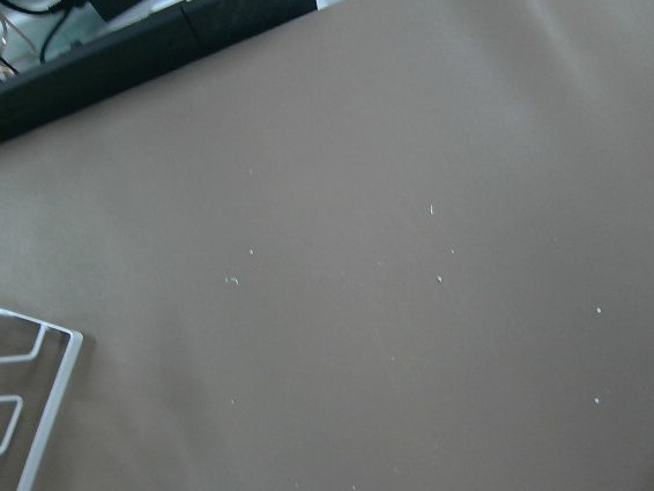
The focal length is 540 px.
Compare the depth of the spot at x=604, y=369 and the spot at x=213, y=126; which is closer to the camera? spot at x=604, y=369
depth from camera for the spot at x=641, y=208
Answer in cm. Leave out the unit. 40.2
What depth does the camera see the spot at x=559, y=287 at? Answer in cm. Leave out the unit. 39.6
